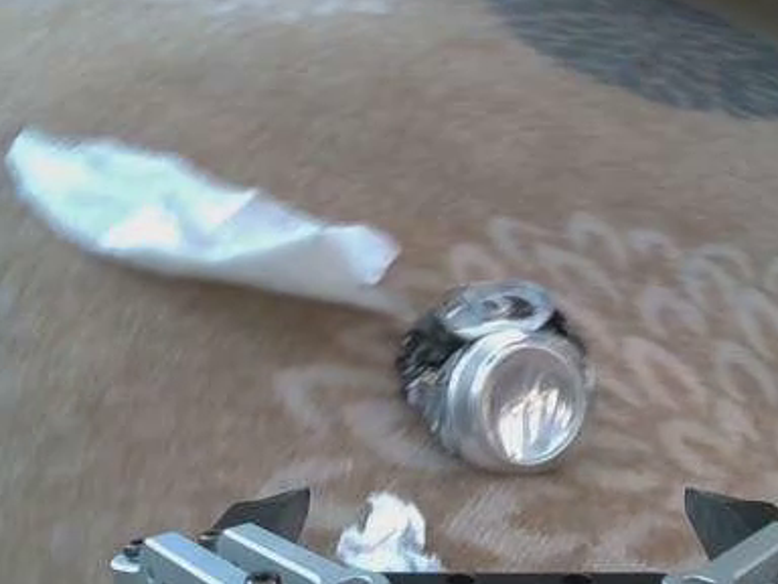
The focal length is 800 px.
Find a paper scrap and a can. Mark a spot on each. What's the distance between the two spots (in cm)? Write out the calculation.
Paper scrap: pixel (197, 222), depth ≈ 39.7 cm
Can: pixel (501, 388), depth ≈ 31.4 cm
Offset in the image plane ≈ 16.6 cm
Depth offset = 39.7 − 31.4 = 8.3 cm
Distance = √(offset in the image plane² + depth offset²) = √(16.6² + 8.3²) = 18.6 cm
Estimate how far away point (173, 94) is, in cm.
51.8
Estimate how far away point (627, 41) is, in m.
0.818
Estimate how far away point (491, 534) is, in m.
0.306
